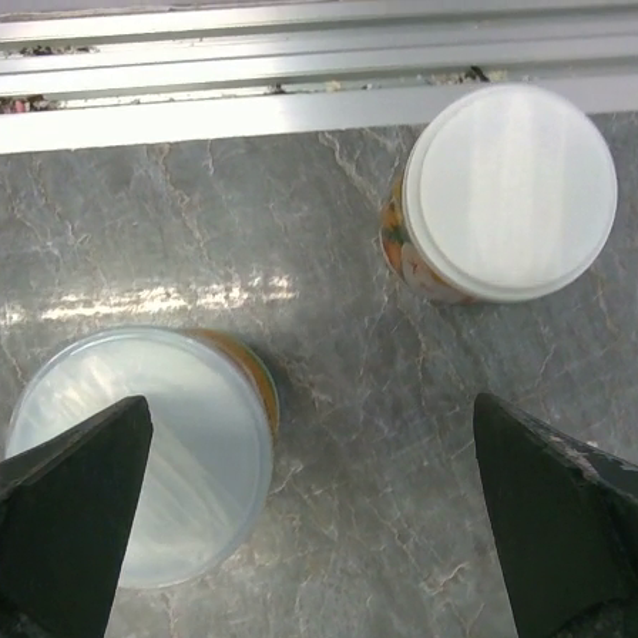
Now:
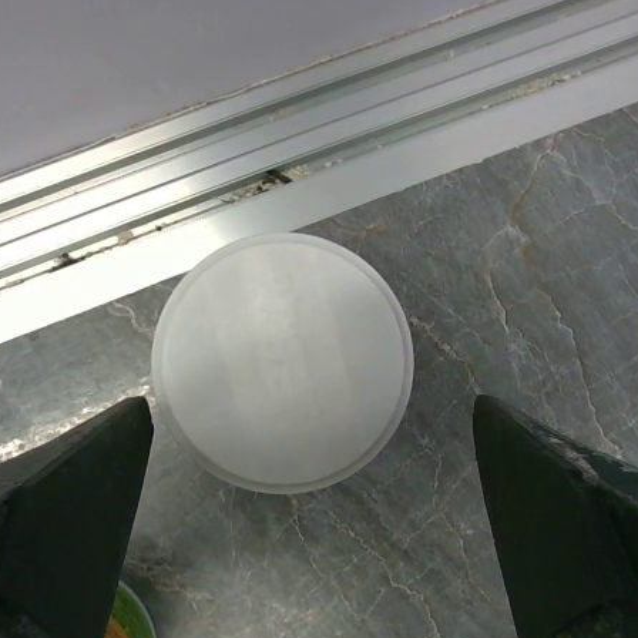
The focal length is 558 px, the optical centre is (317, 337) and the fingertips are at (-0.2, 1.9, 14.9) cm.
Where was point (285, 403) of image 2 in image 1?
[508, 223]
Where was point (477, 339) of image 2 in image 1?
[616, 260]
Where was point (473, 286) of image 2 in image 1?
[627, 215]
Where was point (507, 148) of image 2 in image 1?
out of view
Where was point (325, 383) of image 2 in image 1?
[544, 220]
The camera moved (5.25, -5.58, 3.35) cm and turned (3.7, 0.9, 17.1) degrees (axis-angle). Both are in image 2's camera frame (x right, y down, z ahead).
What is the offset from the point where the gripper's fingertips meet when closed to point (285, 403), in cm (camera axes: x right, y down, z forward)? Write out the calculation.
Same point in image 1: (508, 223)
Lens distortion: small
Corrected for the turn = (508, 223) rotated by (-3.7, -0.9, -17.1) degrees = (460, 211)
Parallax in y = 211 - 403 = -192 px
Pixels from centre = 211 - 337 = -126 px
Depth = (focal length * move down - pixels from centre * move ahead) / parallax = (558 * (-5.58) - (-126) * 3.35) / (-192) = (-3113.64 - (-422.1)) / (-192) = -2691.54 / (-192) = 14.0 cm
Right of the camera = (x - centre x) * depth / focal length = (285 - 317) * 14.0 / 558 = -0.8 cm
Down from the camera = (y - centre y) * depth / focal length = (403 - 337) * 14.0 / 558 = 1.7 cm
From the fingertips = (right, down, depth) - fingertips = (-0.8, 1.7, 14.0) - (-0.2, 1.9, 14.9) = (-0.6, -0.2, -0.9) cm
Would the fingertips close on that exact spot? yes
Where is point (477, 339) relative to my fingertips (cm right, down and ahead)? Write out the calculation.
Same point in image 1: (616, 260)
Lens distortion: small
Corrected for the turn = (616, 260) rotated by (-3.7, -0.9, -17.1) degrees = (572, 215)
Parallax in y = 215 - 339 = -124 px
Pixels from centre = 215 - 337 = -122 px
Depth = (focal length * move down - pixels from centre * move ahead) / parallax = (558 * (-5.58) - (-122) * 3.35) / (-124) = (-3113.64 - (-408.7)) / (-124) = -2704.94 / (-124) = 21.8 cm
Right of the camera = (x - centre x) * depth / focal length = (477 - 317) * 21.8 / 558 = 6.3 cm
Down from the camera = (y - centre y) * depth / focal length = (339 - 337) * 21.8 / 558 = 0.1 cm
From the fingertips = (right, down, depth) - fingertips = (6.3, 0.1, 21.8) - (-0.2, 1.9, 14.9) = (6.5, -1.8, 6.9) cm
Would the fingertips close on that exact spot? no
